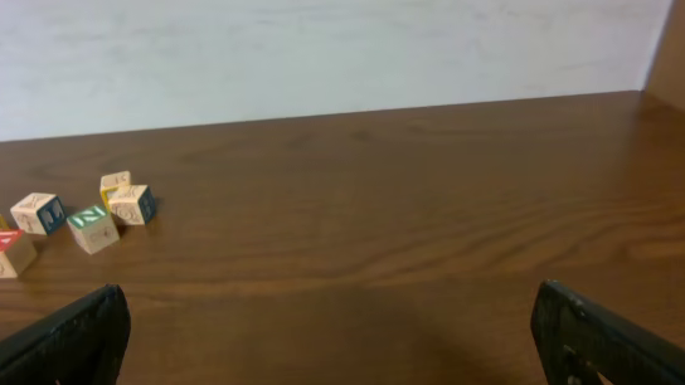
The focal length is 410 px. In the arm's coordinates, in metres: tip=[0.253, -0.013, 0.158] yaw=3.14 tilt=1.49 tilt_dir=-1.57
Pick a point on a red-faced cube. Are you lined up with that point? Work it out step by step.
Red-faced cube: pixel (3, 251)
Spot straight below the gripper: below the picture
Error right in the picture ~ -0.278 m
Error up in the picture ~ 0.195 m
Picture right, in the arm's axes = (cos(yaw), sin(yaw)) = (cos(3.14), sin(3.14)) = (-1.000, 0.002)
Picture up, in the arm's axes = (-sin(yaw), cos(yaw)) = (-0.002, -1.000)
Move = error right * picture right + error up * picture up = -0.278 * (-1.000, 0.002) + 0.195 * (-0.002, -1.000) = (0.278, -0.196) m
New position = tip + move = (0.253, -0.013) + (0.278, -0.196) = (0.531, -0.209) m
Length of the move = sqrt(0.278**2 + (-0.196)**2) = 0.340 m
Lined up (within 0.02 m)? 0.340 >= 0.02, so no
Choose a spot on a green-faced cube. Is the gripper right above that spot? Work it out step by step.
Green-faced cube: pixel (91, 228)
Spot straight below the gripper: below the picture
Error right in the picture ~ -0.219 m
Error up in the picture ~ 0.227 m
Picture right, in the arm's axes = (cos(yaw), sin(yaw)) = (cos(3.14), sin(3.14)) = (-1.000, 0.002)
Picture up, in the arm's axes = (-sin(yaw), cos(yaw)) = (-0.002, -1.000)
Move = error right * picture right + error up * picture up = -0.219 * (-1.000, 0.002) + 0.227 * (-0.002, -1.000) = (0.219, -0.227) m
New position = tip + move = (0.253, -0.013) + (0.219, -0.227) = (0.472, -0.240) m
Length of the move = sqrt(0.219**2 + (-0.227)**2) = 0.315 m
Lined up (within 0.02 m)? 0.315 >= 0.02, so no
